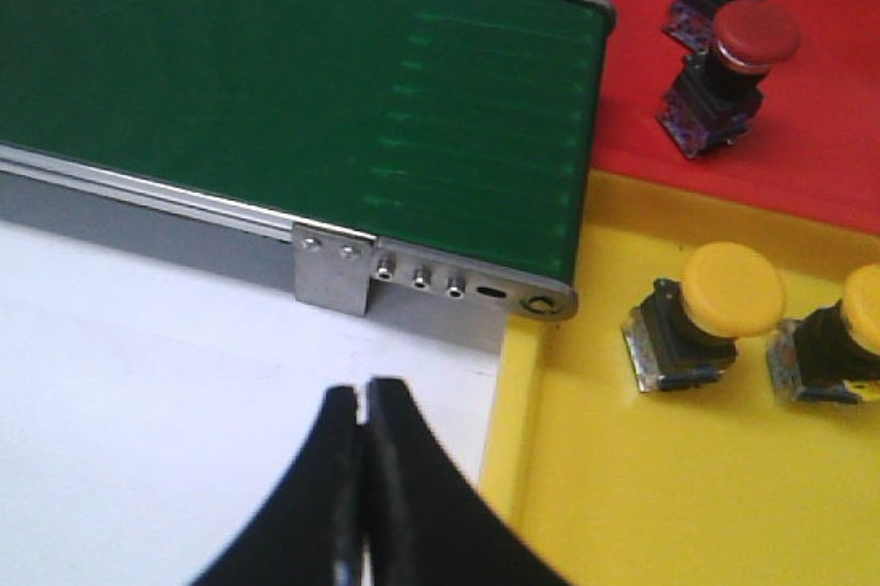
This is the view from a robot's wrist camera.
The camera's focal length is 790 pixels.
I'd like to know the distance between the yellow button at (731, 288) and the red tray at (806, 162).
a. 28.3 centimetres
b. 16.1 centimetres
b
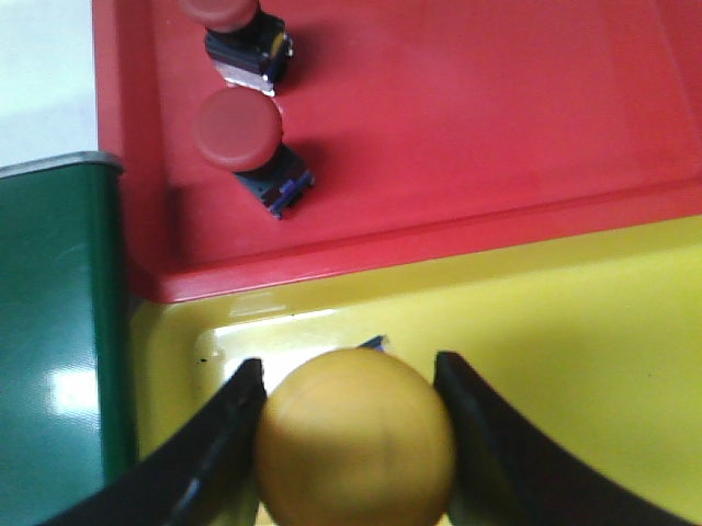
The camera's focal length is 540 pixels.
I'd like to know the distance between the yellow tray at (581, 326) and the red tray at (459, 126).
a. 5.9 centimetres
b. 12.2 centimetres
b
